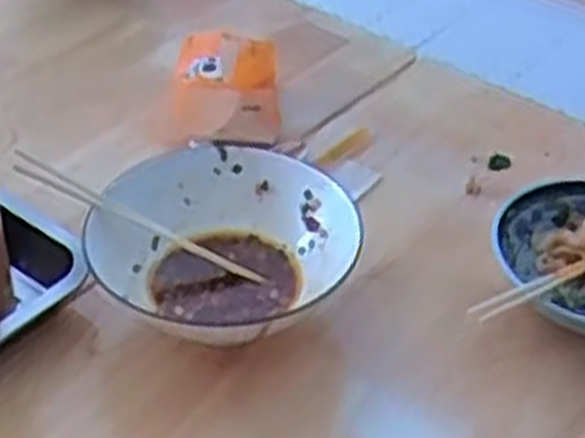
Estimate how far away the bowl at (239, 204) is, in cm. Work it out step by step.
Endpoints: (81, 245), (363, 245)
Actual span: about 21.4 cm
Span in pixels = 363 - 81 = 282 px
Focal length: about 1080 px
Depth = focal length * actual span / span in pixels = 1080 * 21.4 / 282 = 82.0 cm
